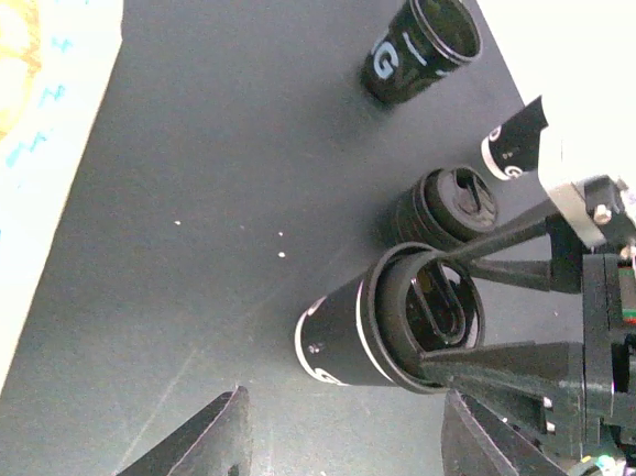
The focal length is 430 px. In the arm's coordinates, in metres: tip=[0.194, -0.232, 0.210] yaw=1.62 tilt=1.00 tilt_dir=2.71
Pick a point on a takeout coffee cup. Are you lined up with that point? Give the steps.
Takeout coffee cup: pixel (333, 343)
Spot straight below the gripper: (146, 432)
Offset right in the image ≈ 0.086 m
Offset up in the image ≈ 0.053 m
Image right, in the arm's axes = (cos(yaw), sin(yaw)) = (cos(1.62), sin(1.62)) = (-0.049, 0.999)
Image up, in the arm's axes = (-sin(yaw), cos(yaw)) = (-0.999, -0.049)
Move = offset right · image right + offset up · image up = 0.086 · (-0.049, 0.999) + 0.053 · (-0.999, -0.049) = (-0.057, 0.083) m
Target = tip + move = (0.194, -0.232) + (-0.057, 0.083) = (0.137, -0.149) m
Distance to move = √((-0.057)² + 0.083²) = 0.101 m
Lined up (within 0.02 m)? 0.101 ≥ 0.02, so no
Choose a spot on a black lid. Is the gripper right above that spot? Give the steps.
Black lid: pixel (434, 314)
Spot straight below the gripper: (146, 432)
Offset right in the image ≈ 0.117 m
Offset up in the image ≈ 0.064 m
Image right, in the arm's axes = (cos(yaw), sin(yaw)) = (cos(1.62), sin(1.62)) = (-0.049, 0.999)
Image up, in the arm's axes = (-sin(yaw), cos(yaw)) = (-0.999, -0.049)
Move = offset right · image right + offset up · image up = 0.117 · (-0.049, 0.999) + 0.064 · (-0.999, -0.049) = (-0.070, 0.114) m
Target = tip + move = (0.194, -0.232) + (-0.070, 0.114) = (0.124, -0.118) m
Distance to move = √((-0.070)² + 0.114²) = 0.134 m
Lined up (within 0.02 m)? 0.134 ≥ 0.02, so no
